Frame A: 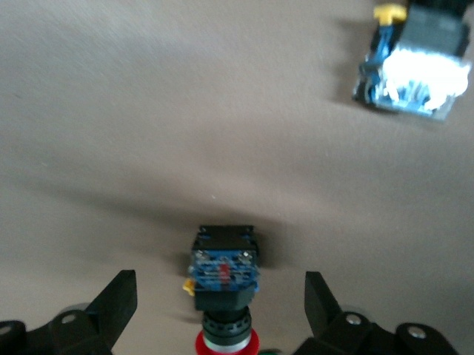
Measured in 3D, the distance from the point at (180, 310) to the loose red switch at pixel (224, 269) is 7cm.
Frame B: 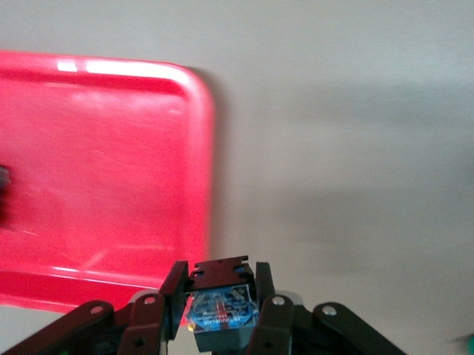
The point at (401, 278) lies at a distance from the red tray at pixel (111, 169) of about 32cm.
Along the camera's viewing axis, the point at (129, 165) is 28cm out.
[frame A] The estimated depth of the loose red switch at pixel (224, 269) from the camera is 15cm.
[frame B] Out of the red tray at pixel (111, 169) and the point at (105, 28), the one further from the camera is the red tray at pixel (111, 169).
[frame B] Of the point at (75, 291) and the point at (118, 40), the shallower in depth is the point at (118, 40).
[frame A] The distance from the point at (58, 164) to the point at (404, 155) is 19cm.
